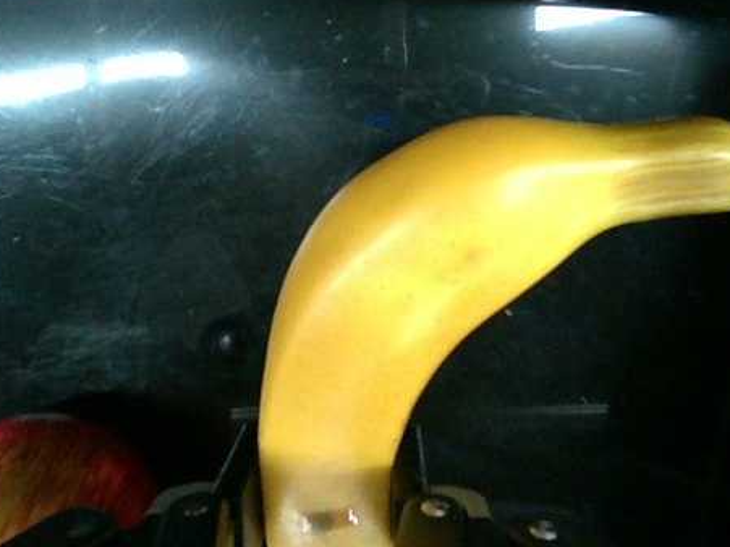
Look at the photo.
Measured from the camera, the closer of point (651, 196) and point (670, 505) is point (651, 196).
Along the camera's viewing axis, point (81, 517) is eleven centimetres out.
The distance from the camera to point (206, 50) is seventeen centimetres.
